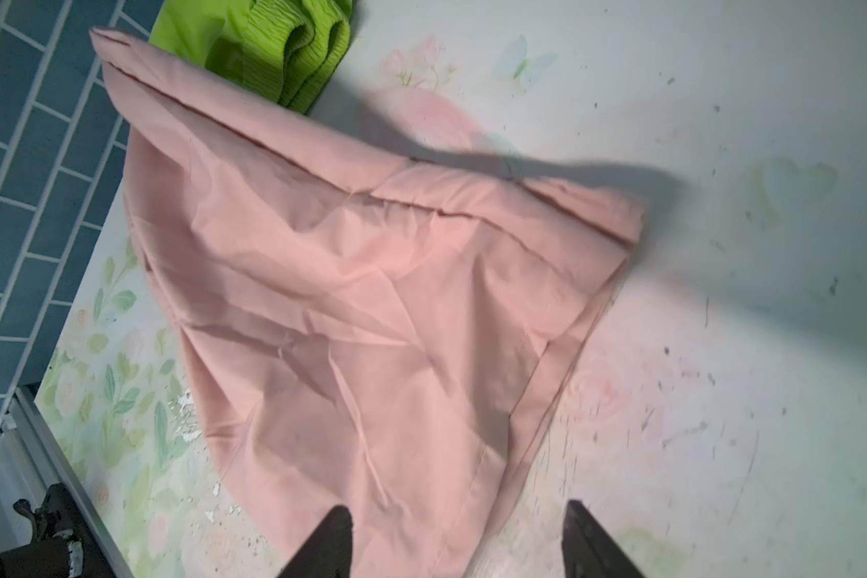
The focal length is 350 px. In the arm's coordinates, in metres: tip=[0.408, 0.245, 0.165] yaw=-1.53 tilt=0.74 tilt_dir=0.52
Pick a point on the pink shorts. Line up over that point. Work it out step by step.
Pink shorts: at (349, 293)
Going straight down, the gripper lands at: (535, 439)
Error right in the image ~ -0.147 m
Error up in the image ~ 0.105 m
Image right, in the arm's axes = (cos(yaw), sin(yaw)) = (cos(-1.53), sin(-1.53)) = (0.041, -0.999)
Image up, in the arm's axes = (-sin(yaw), cos(yaw)) = (0.999, 0.041)
Move = error right * image right + error up * image up = -0.147 * (0.041, -0.999) + 0.105 * (0.999, 0.041) = (0.099, 0.151) m
Goal = tip + move = (0.408, 0.245) + (0.099, 0.151) = (0.507, 0.396) m
Length of the move = sqrt(0.099**2 + 0.151**2) = 0.181 m
Lined up to begin with (within 0.02 m)? 0.181 >= 0.02, so no
